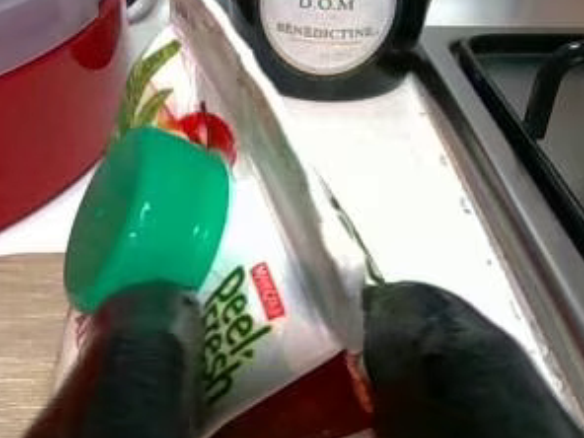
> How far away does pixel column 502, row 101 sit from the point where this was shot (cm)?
33.9
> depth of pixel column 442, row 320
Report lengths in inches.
3.3
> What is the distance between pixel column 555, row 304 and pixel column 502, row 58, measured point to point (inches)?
7.4
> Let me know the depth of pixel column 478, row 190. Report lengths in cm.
29.9
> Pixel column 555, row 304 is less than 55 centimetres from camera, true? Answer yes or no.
Yes.
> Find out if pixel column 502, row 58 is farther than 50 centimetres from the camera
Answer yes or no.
No.
